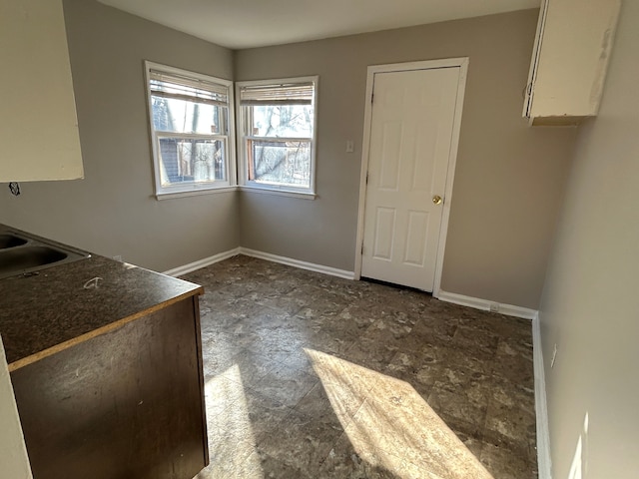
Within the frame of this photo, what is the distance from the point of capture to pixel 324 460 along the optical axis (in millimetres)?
1638

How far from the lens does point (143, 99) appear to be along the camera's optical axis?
3.19 metres

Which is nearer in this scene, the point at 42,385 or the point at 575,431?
the point at 42,385

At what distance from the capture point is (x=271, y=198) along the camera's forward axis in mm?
4215

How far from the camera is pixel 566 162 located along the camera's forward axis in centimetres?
268

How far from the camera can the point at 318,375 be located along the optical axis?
2.24 metres

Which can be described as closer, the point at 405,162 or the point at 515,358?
the point at 515,358

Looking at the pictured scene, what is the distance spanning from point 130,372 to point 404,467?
4.11ft

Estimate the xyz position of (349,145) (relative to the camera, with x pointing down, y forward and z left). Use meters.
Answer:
(-0.95, 3.55, -0.31)

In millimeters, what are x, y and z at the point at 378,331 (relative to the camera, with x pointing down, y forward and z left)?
(727, 2787, -468)

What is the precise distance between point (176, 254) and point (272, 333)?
166cm

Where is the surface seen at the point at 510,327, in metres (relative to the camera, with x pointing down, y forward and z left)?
(0.72, 2.88, -1.56)

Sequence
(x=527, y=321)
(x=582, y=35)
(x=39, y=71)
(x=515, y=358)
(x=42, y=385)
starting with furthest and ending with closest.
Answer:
(x=527, y=321)
(x=515, y=358)
(x=582, y=35)
(x=42, y=385)
(x=39, y=71)

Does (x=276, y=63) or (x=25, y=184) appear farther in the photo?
(x=276, y=63)

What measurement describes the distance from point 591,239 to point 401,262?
2110 mm

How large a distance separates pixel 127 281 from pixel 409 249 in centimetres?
266

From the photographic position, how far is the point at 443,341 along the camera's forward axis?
2.66m

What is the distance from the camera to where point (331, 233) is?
3875 mm

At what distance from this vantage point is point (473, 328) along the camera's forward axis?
2.85 metres

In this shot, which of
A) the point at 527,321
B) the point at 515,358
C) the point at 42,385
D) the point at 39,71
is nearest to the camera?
the point at 39,71

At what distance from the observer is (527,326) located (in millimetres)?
2906

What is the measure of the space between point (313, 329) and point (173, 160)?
7.42 feet

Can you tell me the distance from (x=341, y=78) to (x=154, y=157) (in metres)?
1.96
